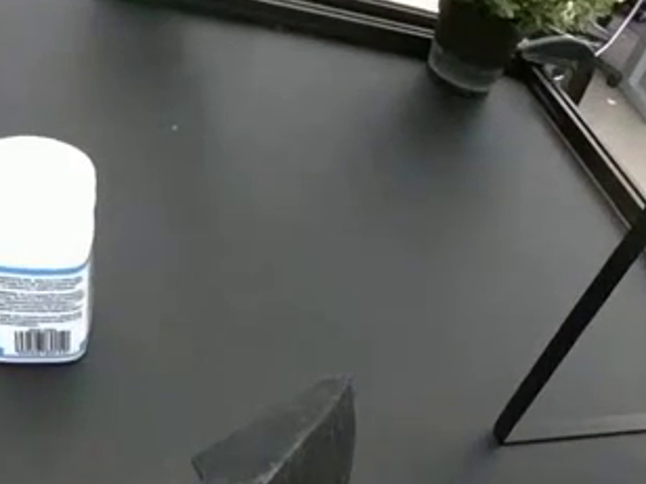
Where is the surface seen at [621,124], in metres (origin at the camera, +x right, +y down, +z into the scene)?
(1.351, -0.542, 2.922)

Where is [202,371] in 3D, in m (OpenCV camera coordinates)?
(-0.053, 0.060, 0.323)

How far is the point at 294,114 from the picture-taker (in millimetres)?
518

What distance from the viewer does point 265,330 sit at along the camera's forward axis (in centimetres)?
35.0

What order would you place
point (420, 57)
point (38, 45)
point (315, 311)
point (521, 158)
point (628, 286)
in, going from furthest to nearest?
point (420, 57) → point (521, 158) → point (38, 45) → point (628, 286) → point (315, 311)

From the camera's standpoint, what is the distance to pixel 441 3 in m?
0.599

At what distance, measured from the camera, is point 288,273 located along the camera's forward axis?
386 mm

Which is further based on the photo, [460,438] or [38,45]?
[38,45]

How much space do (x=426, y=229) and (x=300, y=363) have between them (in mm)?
151

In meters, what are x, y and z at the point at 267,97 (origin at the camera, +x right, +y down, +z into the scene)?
(-0.038, -0.106, 0.525)

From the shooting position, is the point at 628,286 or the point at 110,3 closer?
the point at 628,286

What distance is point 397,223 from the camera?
447 millimetres

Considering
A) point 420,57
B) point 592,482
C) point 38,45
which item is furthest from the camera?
point 420,57

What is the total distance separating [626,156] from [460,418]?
2.672 m

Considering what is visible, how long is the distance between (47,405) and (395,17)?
0.515 metres

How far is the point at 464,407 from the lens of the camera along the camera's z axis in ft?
1.107

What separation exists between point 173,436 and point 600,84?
11.112ft

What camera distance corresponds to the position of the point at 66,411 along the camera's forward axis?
0.294 m

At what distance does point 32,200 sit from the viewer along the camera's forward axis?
265mm

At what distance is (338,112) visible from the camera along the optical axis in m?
0.537

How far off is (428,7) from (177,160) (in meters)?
0.388

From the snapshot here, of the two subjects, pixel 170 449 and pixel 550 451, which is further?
pixel 550 451

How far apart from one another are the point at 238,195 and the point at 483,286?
0.159 meters
